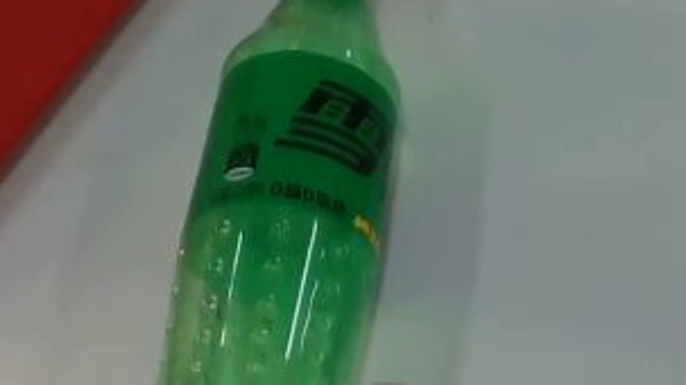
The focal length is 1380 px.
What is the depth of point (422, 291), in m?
0.454
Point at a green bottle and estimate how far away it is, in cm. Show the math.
Location: (277, 277)
Edge pixels: (185, 233), (376, 283)
Apparent size = √((376 − 185)² + (283 − 233)²) = 197 px
Physical size ≈ 5.9 cm
Depth = focal length × physical size / apparent size = 1380 × 5.9 / 197 = 41.3 cm
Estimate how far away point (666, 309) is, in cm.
44.7
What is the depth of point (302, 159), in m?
0.417
